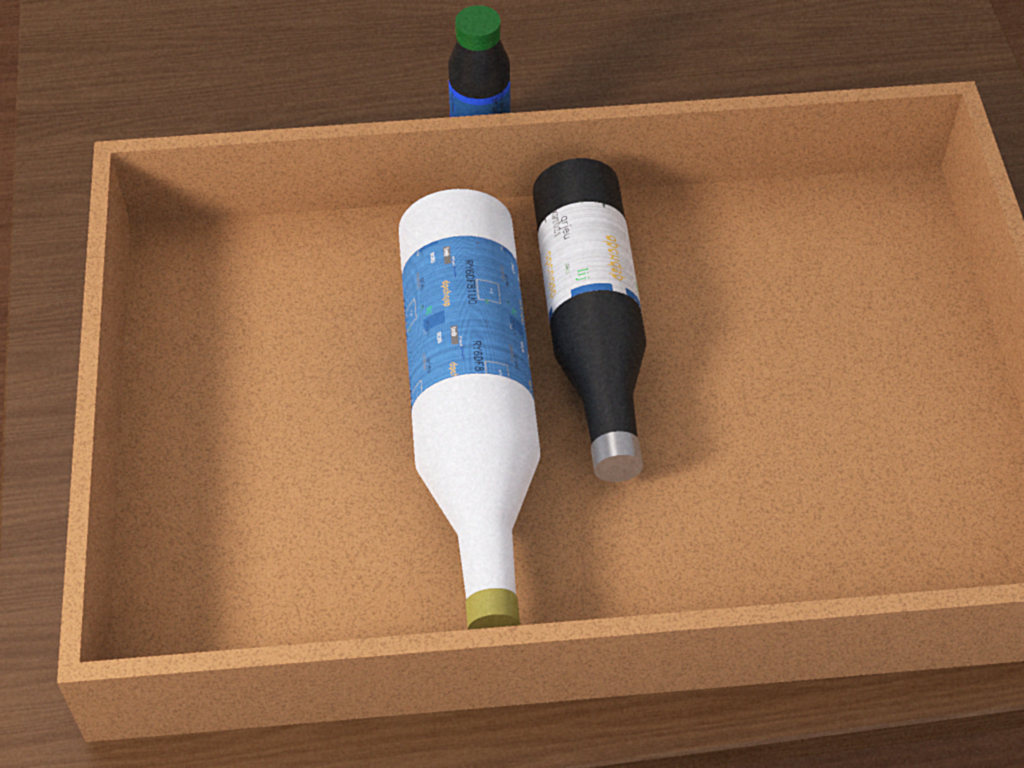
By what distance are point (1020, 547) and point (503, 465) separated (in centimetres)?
32.1

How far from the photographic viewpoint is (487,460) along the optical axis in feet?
3.321

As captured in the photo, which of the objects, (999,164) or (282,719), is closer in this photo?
(282,719)

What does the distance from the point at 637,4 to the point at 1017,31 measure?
3.479ft

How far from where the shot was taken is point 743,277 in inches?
46.42

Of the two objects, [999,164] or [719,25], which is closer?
[999,164]

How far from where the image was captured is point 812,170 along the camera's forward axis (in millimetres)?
1230

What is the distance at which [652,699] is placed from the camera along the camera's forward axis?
3.274ft

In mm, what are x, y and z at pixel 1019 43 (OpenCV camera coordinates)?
(652, -438, 2221)

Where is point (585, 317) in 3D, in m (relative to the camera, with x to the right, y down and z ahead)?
(0.046, -0.042, 1.085)

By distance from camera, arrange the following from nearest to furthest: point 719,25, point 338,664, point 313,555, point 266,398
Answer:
1. point 338,664
2. point 313,555
3. point 266,398
4. point 719,25

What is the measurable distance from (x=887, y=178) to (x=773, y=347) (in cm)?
17.8

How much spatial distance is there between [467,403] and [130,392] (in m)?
0.243

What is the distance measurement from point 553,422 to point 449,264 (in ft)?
0.399

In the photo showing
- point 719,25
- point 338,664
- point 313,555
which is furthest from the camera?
point 719,25

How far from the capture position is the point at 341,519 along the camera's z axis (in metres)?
1.067

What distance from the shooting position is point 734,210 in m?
1.215

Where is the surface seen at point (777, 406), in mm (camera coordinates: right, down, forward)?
(171, 15, 1116)

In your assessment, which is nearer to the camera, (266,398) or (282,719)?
(282,719)

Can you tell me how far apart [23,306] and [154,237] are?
0.101 m

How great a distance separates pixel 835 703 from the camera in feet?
3.267

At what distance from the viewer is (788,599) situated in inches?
40.65

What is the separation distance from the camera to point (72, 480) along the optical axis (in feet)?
3.277
